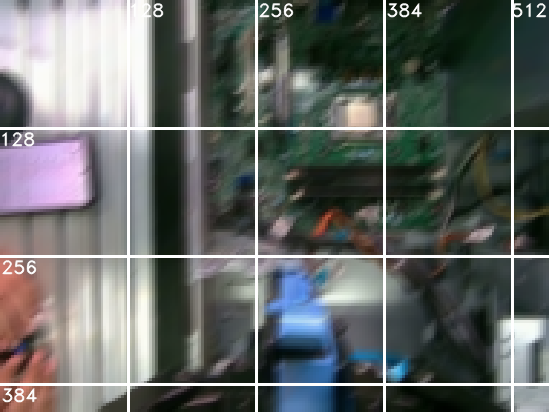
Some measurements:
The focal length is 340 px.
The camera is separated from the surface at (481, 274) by 11.3 inches.
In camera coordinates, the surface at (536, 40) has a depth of 9.3 inches.
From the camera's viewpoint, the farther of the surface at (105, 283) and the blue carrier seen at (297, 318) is the surface at (105, 283).
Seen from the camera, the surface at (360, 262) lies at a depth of 14.9 inches.
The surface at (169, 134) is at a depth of 8.1 inches.
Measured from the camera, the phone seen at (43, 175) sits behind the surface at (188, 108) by 6.2 inches.
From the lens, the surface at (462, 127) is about 13.0 inches away.
